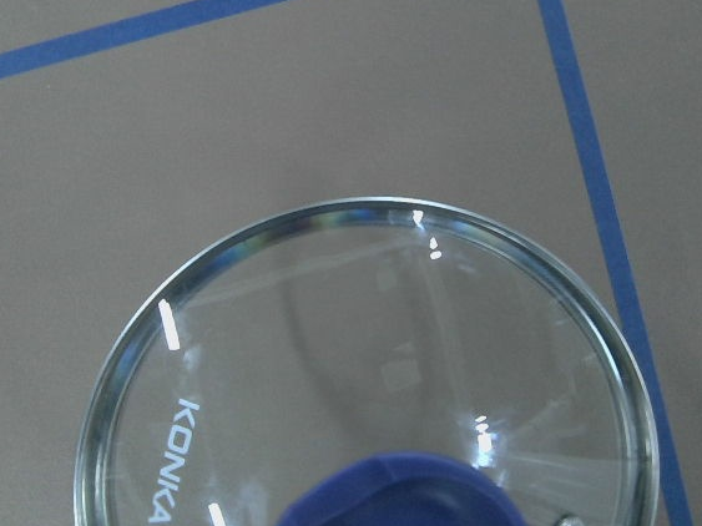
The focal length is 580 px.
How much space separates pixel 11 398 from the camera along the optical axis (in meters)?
0.253

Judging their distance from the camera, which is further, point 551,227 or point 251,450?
point 551,227

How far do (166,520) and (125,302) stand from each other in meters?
0.096

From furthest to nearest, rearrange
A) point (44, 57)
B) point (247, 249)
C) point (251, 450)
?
1. point (44, 57)
2. point (251, 450)
3. point (247, 249)

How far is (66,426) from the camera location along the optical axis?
25.5cm

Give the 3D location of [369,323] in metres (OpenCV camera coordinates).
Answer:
(0.008, 0.025, 0.238)

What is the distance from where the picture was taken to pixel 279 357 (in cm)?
23.6

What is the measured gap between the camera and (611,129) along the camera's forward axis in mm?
248

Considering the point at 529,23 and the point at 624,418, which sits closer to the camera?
the point at 624,418

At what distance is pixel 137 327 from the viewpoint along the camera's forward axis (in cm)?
18.9

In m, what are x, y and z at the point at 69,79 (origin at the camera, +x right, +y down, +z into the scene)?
(-0.119, -0.078, 0.242)

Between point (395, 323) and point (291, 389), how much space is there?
50 millimetres

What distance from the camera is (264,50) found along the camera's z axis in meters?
0.243

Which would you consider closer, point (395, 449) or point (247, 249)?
point (247, 249)

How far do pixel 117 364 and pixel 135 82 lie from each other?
0.405ft

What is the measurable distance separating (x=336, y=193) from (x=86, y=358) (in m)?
0.130

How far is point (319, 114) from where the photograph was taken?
245 millimetres

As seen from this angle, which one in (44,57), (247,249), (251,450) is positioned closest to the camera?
(247,249)

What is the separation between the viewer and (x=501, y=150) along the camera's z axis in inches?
9.76

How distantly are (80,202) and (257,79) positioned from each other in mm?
92

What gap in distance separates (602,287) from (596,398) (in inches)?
2.66

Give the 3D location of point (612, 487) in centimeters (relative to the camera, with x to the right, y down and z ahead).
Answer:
(8.7, 7.5, 19.4)

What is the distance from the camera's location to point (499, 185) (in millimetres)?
249
